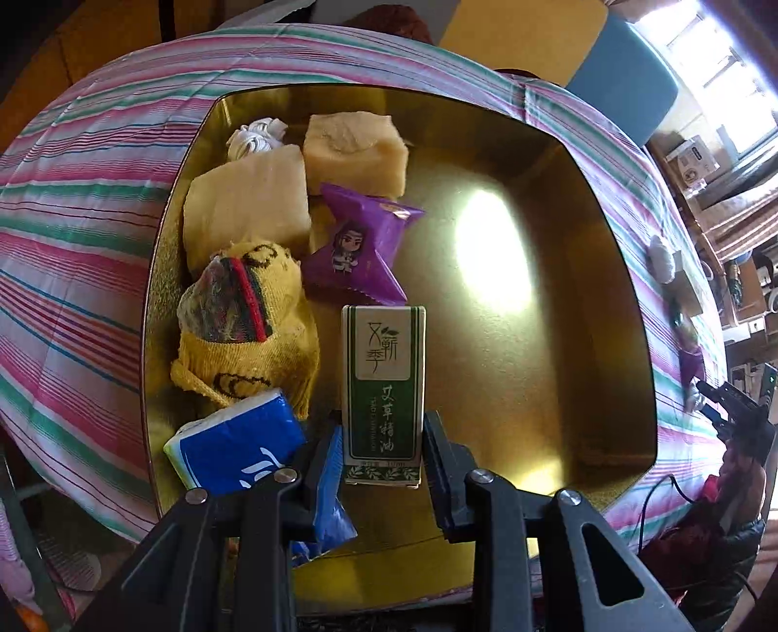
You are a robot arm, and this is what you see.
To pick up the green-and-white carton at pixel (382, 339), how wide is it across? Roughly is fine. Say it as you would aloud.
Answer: Three centimetres.
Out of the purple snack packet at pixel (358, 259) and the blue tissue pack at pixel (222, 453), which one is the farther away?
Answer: The purple snack packet.
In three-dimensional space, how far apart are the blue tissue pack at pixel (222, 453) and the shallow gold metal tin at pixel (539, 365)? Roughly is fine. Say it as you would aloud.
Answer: Nineteen centimetres.
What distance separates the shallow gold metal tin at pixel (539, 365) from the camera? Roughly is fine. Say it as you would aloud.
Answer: Eighteen centimetres.
